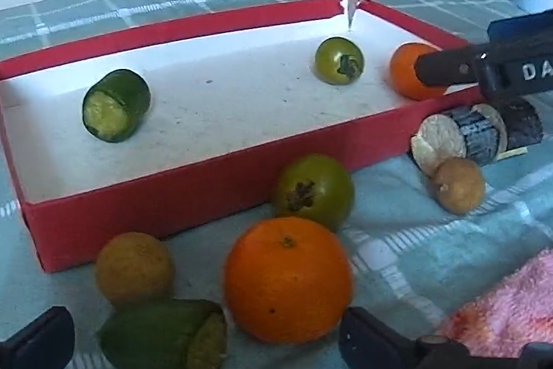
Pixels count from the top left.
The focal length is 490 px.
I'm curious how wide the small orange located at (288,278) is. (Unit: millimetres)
41 millimetres
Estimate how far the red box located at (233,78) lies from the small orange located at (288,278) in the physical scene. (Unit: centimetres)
21.6 centimetres
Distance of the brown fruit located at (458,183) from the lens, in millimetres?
200 millimetres
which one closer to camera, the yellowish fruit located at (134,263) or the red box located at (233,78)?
the yellowish fruit
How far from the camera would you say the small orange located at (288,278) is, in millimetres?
142 millimetres
